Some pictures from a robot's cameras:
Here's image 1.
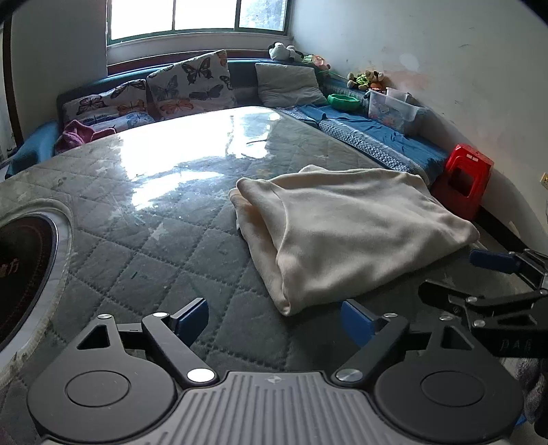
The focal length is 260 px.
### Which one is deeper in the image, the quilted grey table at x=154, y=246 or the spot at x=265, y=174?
spot at x=265, y=174

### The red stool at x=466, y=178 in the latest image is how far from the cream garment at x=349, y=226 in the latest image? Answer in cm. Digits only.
166.6

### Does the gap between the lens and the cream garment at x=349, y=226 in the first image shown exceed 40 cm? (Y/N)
N

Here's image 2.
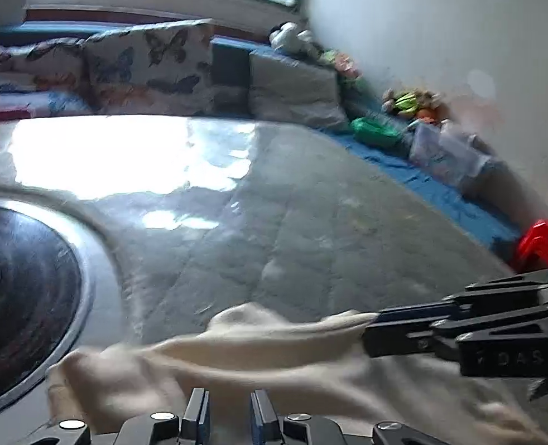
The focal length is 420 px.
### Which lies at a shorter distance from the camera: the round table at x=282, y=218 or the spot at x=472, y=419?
spot at x=472, y=419

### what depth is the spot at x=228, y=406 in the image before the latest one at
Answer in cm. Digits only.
4.7

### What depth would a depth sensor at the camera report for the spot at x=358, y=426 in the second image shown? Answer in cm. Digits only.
18.1

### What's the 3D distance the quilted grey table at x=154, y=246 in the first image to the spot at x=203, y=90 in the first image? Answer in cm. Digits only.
174.9

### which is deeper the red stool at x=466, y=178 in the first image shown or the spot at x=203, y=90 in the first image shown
spot at x=203, y=90 in the first image shown

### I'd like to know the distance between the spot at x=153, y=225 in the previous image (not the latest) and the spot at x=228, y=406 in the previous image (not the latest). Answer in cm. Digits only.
23.8

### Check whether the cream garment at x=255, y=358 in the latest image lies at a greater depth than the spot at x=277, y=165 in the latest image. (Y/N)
N

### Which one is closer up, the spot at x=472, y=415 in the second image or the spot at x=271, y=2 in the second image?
spot at x=472, y=415 in the second image

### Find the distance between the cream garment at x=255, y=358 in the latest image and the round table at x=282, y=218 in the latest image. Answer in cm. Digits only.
22.6

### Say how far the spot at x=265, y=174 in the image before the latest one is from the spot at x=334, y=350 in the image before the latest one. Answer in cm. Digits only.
24.7

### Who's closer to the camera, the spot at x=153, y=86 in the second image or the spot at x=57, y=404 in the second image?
spot at x=57, y=404 in the second image

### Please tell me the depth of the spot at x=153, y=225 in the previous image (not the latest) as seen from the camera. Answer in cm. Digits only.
24.6

